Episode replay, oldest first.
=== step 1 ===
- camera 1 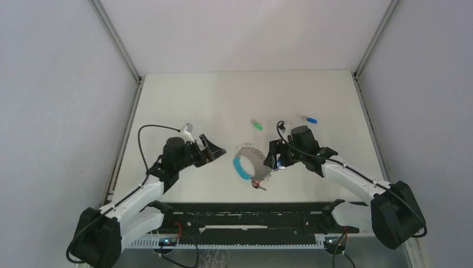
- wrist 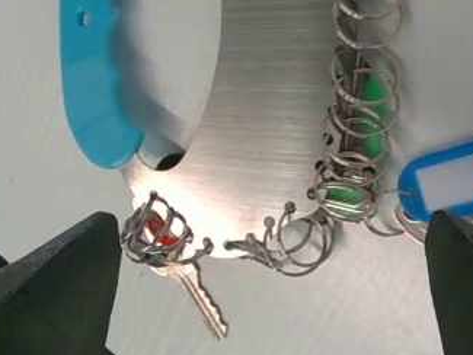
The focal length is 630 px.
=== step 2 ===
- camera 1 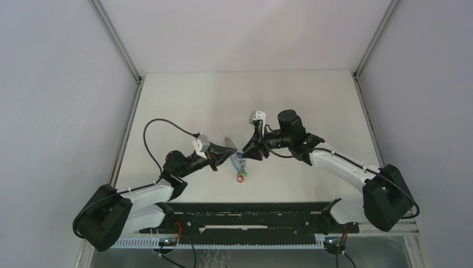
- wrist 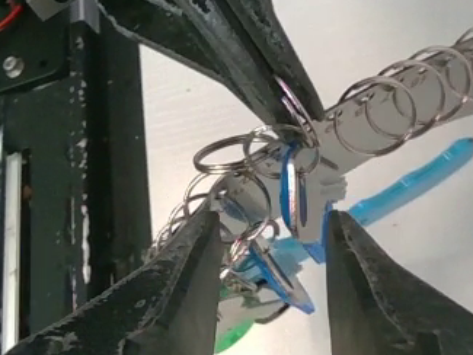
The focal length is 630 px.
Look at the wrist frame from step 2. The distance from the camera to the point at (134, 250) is 37.9 cm.
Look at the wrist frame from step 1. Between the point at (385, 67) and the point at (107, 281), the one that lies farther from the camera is the point at (385, 67).
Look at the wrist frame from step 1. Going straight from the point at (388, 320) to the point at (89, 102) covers 13.8 cm.
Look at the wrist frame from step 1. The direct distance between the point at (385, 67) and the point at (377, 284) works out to 7.5 cm.
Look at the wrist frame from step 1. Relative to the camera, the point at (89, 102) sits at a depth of 24.6 cm.
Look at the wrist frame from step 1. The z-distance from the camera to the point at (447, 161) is 19.5 cm.
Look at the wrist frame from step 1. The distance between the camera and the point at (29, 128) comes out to 28.6 cm.
